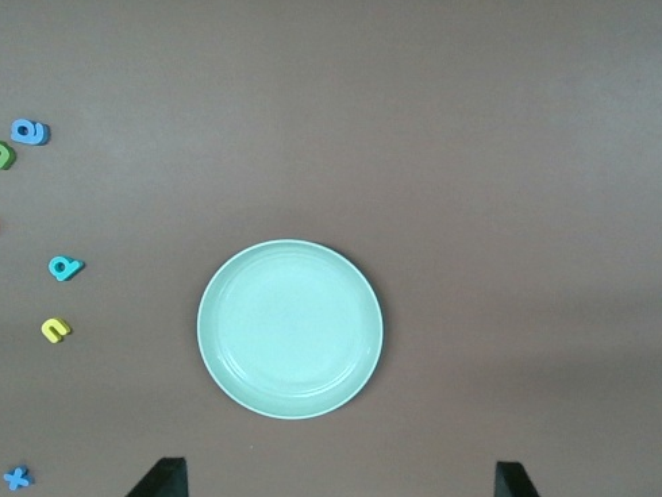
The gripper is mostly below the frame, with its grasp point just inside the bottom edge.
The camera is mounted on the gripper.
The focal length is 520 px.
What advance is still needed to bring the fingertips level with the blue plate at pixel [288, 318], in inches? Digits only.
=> 16.3
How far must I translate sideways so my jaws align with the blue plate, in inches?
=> 3.4 left
